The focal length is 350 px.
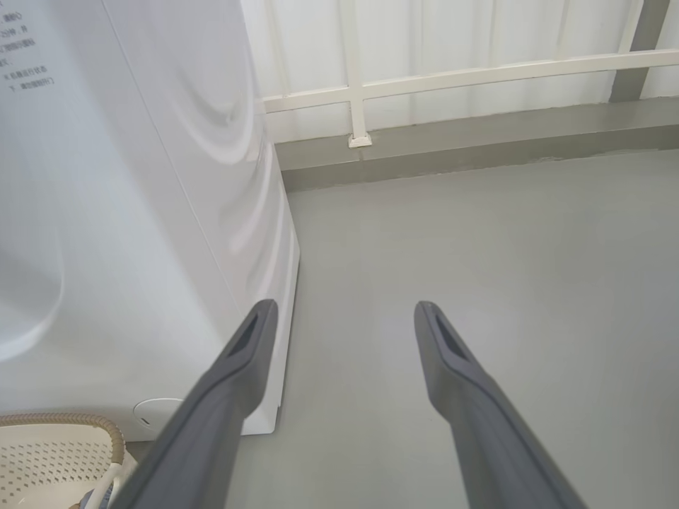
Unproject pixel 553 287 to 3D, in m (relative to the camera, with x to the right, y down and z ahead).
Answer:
(0.398, 0.062, 0.645)

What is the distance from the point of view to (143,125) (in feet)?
0.821

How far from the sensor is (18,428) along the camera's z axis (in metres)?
0.394

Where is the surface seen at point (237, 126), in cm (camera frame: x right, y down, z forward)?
(-13.3, -16.4, 46.0)

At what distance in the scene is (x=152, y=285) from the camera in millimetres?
291

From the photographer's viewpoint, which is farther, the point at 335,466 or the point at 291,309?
the point at 291,309

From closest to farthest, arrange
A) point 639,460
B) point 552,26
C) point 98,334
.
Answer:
1. point 98,334
2. point 639,460
3. point 552,26

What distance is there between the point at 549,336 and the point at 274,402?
0.448 meters

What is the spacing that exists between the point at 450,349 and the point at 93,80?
245 mm

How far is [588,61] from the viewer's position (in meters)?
1.031

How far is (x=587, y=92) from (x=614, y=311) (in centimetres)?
97.5

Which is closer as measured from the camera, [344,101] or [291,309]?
[291,309]

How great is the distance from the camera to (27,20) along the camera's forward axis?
7.21 inches

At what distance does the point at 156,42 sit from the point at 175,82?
0.032m

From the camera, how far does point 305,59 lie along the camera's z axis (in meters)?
1.066

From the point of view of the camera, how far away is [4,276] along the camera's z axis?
1.013 ft

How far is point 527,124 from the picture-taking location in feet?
3.720
